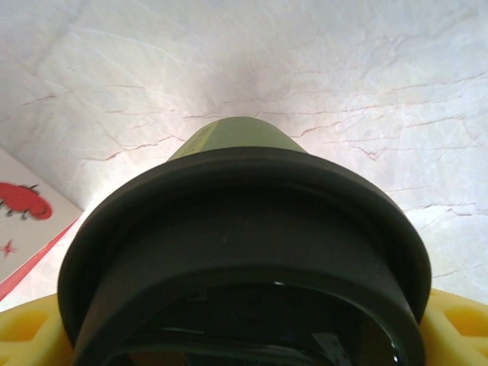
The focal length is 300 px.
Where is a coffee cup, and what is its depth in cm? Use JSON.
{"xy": [242, 229], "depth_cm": 5.4}
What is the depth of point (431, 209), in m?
0.231
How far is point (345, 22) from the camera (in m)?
0.187
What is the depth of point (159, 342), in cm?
6.2
